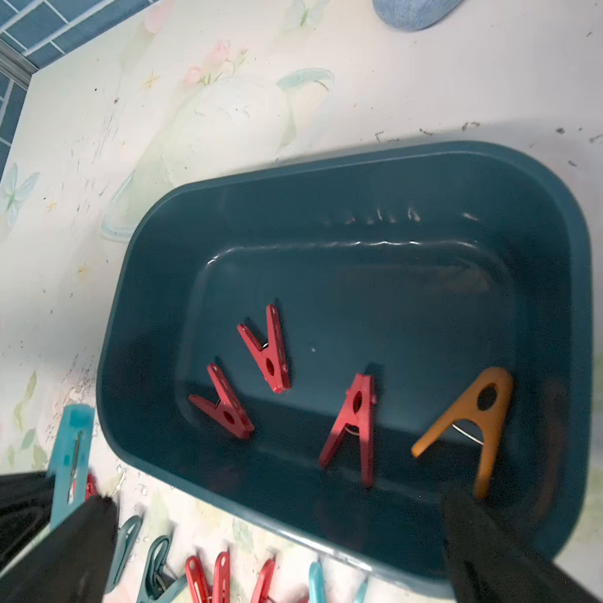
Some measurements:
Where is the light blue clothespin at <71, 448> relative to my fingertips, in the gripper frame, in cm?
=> Left: 9.3 centimetres, down: 3.6 centimetres, forward: 5.1 centimetres.
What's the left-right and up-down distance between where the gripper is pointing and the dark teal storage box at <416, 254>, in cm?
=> Right: 8.8 centimetres, up: 2.5 centimetres.
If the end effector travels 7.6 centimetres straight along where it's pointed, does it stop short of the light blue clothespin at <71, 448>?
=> No.
